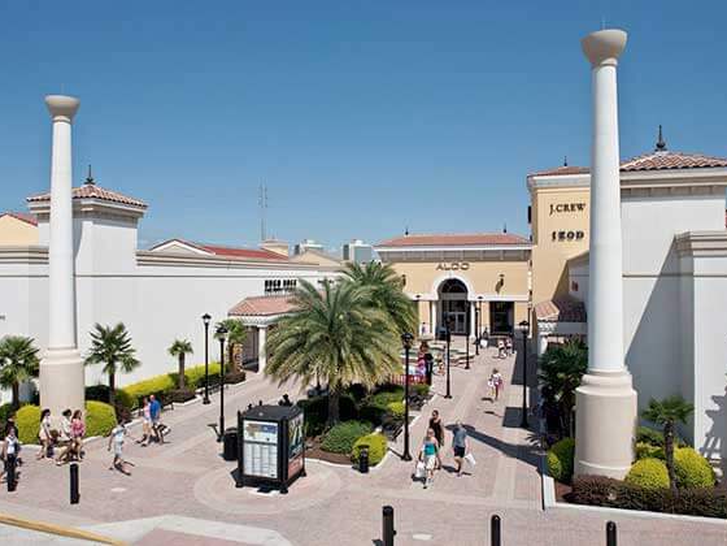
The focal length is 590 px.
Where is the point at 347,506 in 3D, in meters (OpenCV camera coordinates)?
(-0.39, 5.65, 14.38)

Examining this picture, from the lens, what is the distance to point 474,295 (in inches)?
2013

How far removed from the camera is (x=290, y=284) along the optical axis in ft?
147

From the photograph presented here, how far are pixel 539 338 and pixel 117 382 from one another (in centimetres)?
1947

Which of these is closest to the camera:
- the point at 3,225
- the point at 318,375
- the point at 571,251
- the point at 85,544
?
the point at 85,544

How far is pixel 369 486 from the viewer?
15.7 metres

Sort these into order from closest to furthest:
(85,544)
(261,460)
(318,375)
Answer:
(85,544) < (261,460) < (318,375)

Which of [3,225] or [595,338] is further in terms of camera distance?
[3,225]

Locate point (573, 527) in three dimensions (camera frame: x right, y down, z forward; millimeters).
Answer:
(4595, 5568, 13127)

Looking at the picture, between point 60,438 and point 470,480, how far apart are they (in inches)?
516

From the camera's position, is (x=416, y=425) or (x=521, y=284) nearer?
(x=416, y=425)

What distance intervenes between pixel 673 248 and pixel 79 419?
1901cm

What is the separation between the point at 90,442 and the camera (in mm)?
19647

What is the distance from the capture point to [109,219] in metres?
25.3

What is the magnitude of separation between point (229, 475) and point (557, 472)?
9.04 meters

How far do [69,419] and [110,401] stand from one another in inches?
131

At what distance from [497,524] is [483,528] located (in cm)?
169

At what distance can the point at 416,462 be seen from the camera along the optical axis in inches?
702

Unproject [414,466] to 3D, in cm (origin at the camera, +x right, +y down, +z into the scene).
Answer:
(150, 566, 1746)

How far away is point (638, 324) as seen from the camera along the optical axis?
61.2ft

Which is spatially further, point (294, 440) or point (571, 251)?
point (571, 251)

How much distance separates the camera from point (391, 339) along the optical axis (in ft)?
65.9

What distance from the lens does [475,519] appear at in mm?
13621
